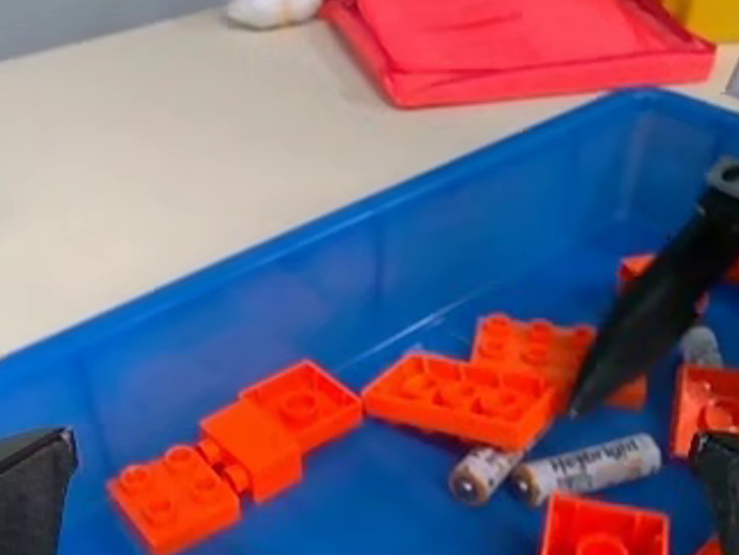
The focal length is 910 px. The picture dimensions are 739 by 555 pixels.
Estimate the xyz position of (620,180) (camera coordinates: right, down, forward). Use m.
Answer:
(0.110, -0.042, 0.417)

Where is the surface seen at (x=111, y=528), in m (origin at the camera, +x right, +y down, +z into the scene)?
(-0.076, 0.074, 0.255)

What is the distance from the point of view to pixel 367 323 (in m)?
0.326

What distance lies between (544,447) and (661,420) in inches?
1.75

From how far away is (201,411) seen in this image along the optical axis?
0.283 meters

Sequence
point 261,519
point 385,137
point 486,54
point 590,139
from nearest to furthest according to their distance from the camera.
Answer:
1. point 261,519
2. point 590,139
3. point 385,137
4. point 486,54

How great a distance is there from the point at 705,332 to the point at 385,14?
14.80 inches

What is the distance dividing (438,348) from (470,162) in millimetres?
69

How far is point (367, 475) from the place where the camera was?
0.918ft

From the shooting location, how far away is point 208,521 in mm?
253

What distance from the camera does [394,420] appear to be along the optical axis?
0.963ft

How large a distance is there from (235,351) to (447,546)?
8.9 cm

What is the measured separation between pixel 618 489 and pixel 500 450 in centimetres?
3.9

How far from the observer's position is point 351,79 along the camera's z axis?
0.588 meters

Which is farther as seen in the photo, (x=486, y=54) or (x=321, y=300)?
(x=486, y=54)

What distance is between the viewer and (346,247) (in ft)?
0.996

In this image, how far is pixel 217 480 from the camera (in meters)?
0.259

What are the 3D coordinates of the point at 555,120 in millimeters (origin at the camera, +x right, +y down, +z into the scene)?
(73, -61, 374)

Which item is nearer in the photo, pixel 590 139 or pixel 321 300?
pixel 321 300

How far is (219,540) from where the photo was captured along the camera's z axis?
0.254 meters

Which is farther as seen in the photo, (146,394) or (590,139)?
(590,139)

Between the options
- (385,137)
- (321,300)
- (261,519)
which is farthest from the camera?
(385,137)

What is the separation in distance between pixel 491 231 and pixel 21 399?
0.635 feet
